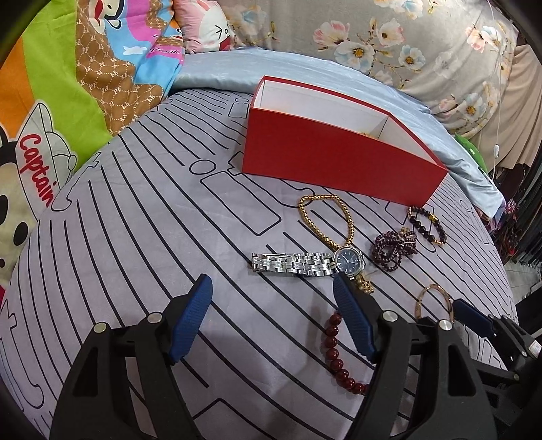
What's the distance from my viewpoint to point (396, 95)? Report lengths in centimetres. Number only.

84.7

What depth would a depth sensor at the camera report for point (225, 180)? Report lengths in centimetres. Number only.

18.4

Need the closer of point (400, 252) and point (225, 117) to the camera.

point (400, 252)

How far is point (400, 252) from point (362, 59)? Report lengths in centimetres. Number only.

119.6

